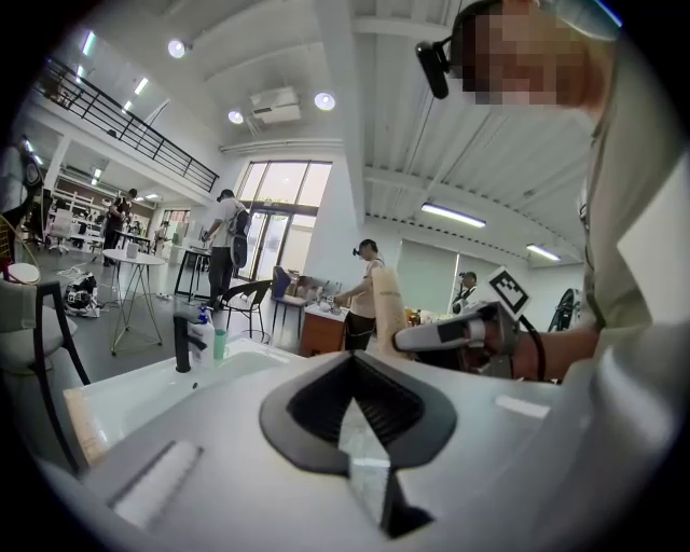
Operator: What's the depth of the surface at (384, 329) in this frame, in m?
Robot: 0.18 m.
Operator: Camera distance of the surface at (319, 251), in m?
Robot: 4.26 m.
Operator: How far from the camera would you say the surface at (347, 165) is, in m?
Robot: 2.03 m.
Operator: How far do you reckon the surface at (347, 165) is from the surface at (319, 251), in m?
Robot: 2.54 m.
Operator: How far is the surface at (252, 179) from where the picture was taken, in m?
Robot: 4.92 m.
Operator: closer to camera: the surface at (372, 146) or the surface at (438, 237)?
Robot: The surface at (372, 146).
Operator: Find the distance between the surface at (274, 329) and the camera. (in m)
Robot: 2.06 m.
